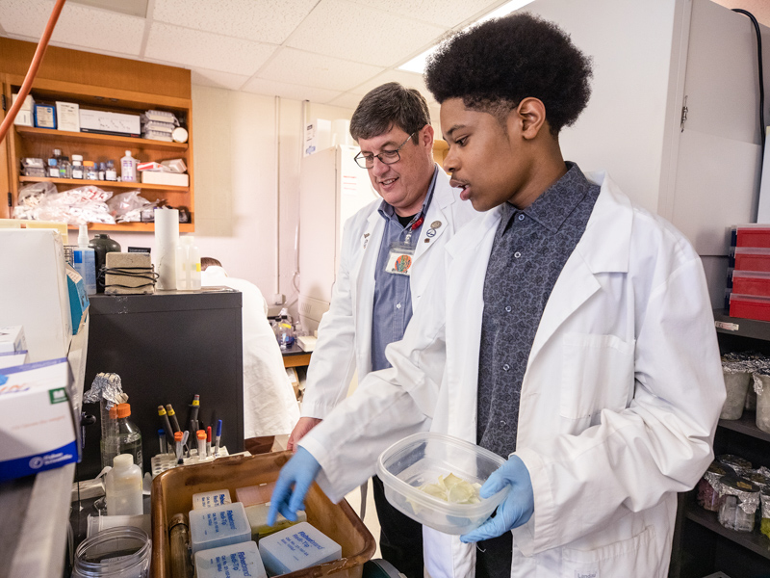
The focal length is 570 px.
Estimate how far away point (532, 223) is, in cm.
101.7
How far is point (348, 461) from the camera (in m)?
1.00
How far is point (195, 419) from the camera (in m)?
1.44
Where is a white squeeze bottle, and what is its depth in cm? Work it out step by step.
Position in the image: (86, 260)
Opposite edges: (81, 224), (90, 294)
Span in the image = sqrt((90 - 81)^2 + (294 - 224)^2) = 71 px
True span ≈ 16.6 cm
Depth = focal length * true span / span in the image = 570 * 16.6 / 71 = 133.3 cm
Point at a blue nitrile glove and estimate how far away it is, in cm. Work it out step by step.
Position in the image: (508, 506)
Opposite edges: (487, 538), (523, 461)
Span in the image = sqrt((523 - 487)^2 + (538 - 461)^2) = 85 px
True span ≈ 11.8 cm
Depth = focal length * true span / span in the image = 570 * 11.8 / 85 = 79.1 cm
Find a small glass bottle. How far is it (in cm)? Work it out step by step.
Position in the image: (128, 434)
Opposite edges: (120, 404), (140, 469)
Span in the image = sqrt((140 - 120)^2 + (469 - 404)^2) = 68 px
True span ≈ 14.8 cm
Depth = focal length * true span / span in the image = 570 * 14.8 / 68 = 124.1 cm
